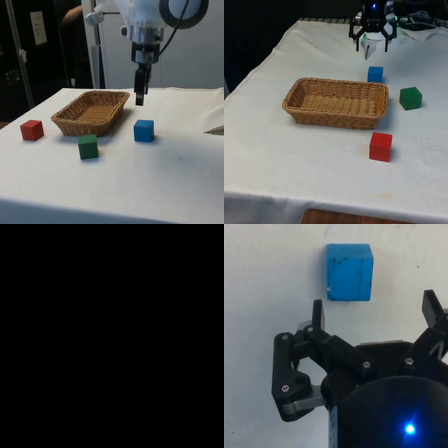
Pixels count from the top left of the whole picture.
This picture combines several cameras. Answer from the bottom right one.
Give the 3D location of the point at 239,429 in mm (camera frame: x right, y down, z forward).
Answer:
(-174, 169, 516)

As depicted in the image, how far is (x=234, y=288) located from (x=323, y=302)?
0.114m

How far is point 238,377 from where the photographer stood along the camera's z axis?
448mm

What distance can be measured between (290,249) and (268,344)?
0.143 m

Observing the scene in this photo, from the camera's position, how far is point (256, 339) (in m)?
0.410

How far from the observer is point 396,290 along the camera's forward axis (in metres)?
0.367

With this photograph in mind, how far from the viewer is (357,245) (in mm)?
328

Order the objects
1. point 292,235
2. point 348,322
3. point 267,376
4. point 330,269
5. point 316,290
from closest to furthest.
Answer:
point 330,269 < point 292,235 < point 316,290 < point 348,322 < point 267,376

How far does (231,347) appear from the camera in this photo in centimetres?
41.7

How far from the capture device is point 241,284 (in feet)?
1.194

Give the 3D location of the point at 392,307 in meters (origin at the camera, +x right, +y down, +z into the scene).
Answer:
(0.075, -0.038, 0.380)

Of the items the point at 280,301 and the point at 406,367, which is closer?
the point at 406,367

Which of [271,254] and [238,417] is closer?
[271,254]

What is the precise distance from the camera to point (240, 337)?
16.02 inches

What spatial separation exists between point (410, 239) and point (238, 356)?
28.7 centimetres

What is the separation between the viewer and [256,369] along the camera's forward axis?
1.445ft

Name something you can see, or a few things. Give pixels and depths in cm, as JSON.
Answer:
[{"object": "blue cube", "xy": [349, 271], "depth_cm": 30.2}]

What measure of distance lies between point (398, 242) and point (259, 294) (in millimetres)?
184
